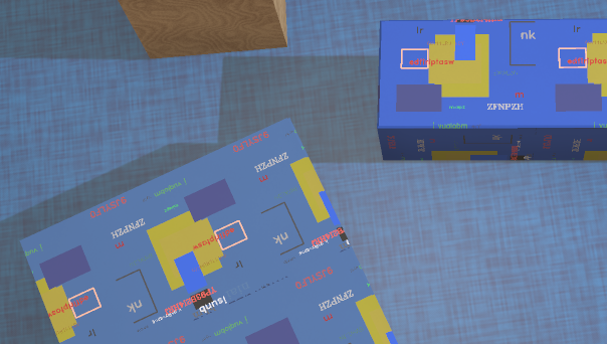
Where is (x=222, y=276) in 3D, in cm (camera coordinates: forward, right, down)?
(54.5, -3.1, 4.0)

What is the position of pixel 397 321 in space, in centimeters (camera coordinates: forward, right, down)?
(56.2, 3.8, 6.0)

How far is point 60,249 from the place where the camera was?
0.557 meters

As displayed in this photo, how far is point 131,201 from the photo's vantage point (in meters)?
0.560

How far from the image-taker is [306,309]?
0.537 meters

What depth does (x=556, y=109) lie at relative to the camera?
1.775ft

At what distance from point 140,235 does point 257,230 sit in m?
0.047

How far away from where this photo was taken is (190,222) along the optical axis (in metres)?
0.554

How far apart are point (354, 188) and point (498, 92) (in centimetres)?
7.6

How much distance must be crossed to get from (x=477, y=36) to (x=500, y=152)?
0.049 m

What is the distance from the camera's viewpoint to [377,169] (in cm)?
58.4

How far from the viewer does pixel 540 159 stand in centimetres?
57.4

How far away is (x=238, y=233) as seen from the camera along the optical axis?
1.805 ft

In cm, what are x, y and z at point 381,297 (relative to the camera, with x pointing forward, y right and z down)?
(56.6, 3.2, 5.1)

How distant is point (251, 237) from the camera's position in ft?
1.801
